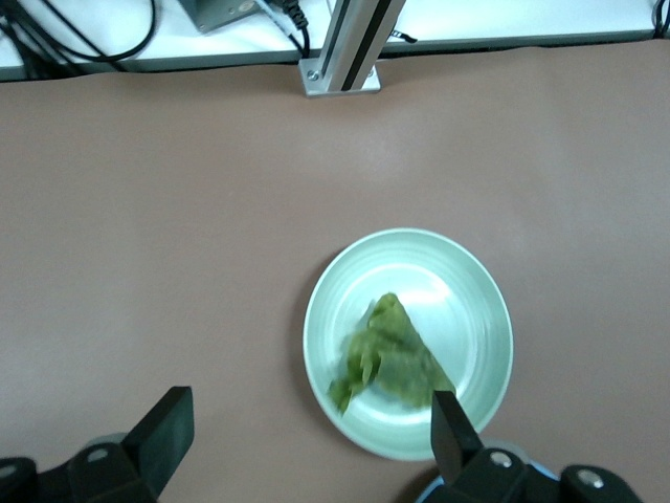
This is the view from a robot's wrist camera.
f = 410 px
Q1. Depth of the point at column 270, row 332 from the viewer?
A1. Maybe 35.3 cm.

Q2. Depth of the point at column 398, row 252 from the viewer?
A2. Maybe 38.4 cm.

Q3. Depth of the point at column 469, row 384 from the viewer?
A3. Maybe 37.9 cm.

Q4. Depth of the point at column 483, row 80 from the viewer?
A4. Maybe 46.8 cm.

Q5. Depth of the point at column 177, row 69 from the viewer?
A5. Maybe 38.5 cm.

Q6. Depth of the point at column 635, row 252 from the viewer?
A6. Maybe 46.8 cm.

